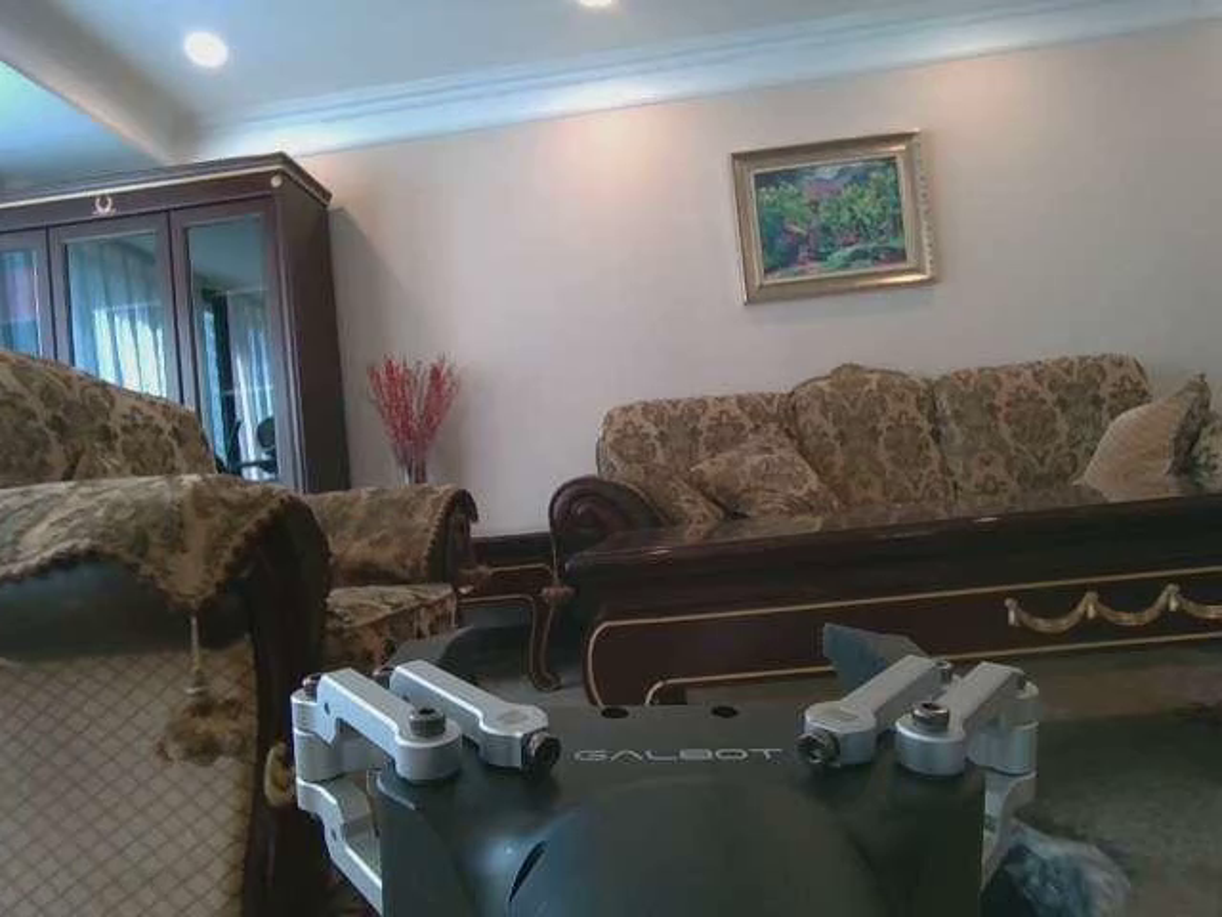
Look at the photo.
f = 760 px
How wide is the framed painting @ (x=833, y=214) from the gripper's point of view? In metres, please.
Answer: 0.78
